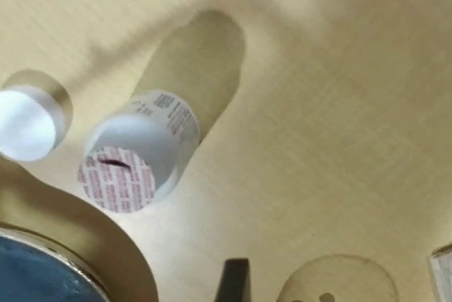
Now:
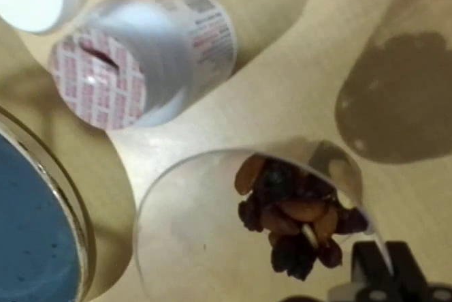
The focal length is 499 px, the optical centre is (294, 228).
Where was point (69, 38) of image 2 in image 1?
[90, 157]
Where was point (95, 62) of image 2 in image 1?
[111, 168]
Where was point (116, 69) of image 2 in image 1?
[128, 168]
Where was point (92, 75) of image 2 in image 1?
[111, 177]
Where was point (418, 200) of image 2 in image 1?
[371, 191]
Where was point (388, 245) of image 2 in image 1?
moved
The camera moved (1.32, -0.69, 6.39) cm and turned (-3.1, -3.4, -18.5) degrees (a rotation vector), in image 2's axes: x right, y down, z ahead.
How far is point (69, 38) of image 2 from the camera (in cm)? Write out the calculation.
Same point in image 1: (90, 157)
Lens distortion: small
Corrected for the turn = (90, 157) rotated by (3.1, 3.4, 18.5) degrees = (158, 75)
Disparity in x = 158 - 69 = 89 px
Pixels from centre = 158 - 294 = -136 px
Depth = (focal length * move right - pixels from centre * move ahead) / disparity = (499 * 1.32 - (-136) * 6.39) / 89 = (658.68 - (-869.04)) / 89 = 1527.72 / 89 = 17.2 cm
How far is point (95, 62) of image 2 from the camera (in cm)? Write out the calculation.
Same point in image 1: (111, 168)
Lens distortion: small
Corrected for the turn = (111, 168) rotated by (3.1, 3.4, 18.5) degrees = (174, 92)
Disparity in x = 174 - 95 = 79 px
Pixels from centre = 174 - 294 = -120 px
Depth = (focal length * move right - pixels from centre * move ahead) / disparity = (499 * 1.32 - (-120) * 6.39) / 79 = (658.68 - (-766.8)) / 79 = 1425.48 / 79 = 18.0 cm
